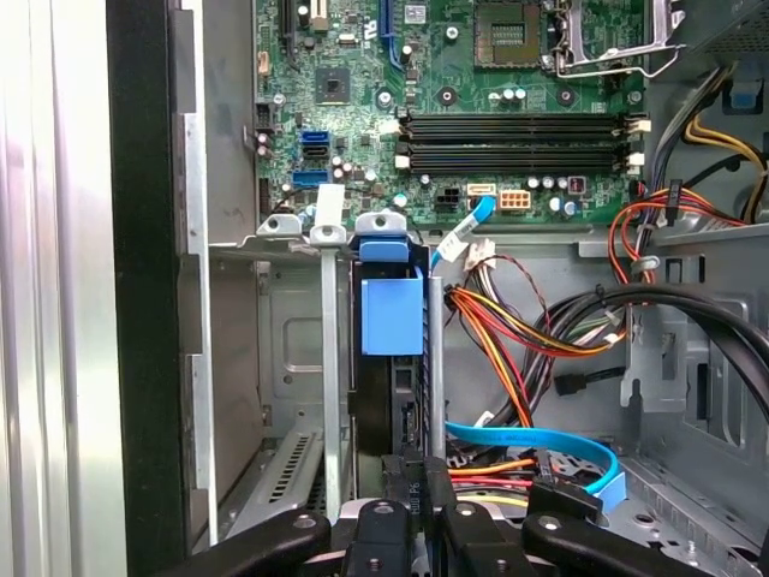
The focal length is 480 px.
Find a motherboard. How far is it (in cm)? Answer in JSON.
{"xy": [428, 105], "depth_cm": 29.8}
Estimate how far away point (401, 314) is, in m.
0.163
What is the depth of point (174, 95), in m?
0.146
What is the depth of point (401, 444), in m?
0.169
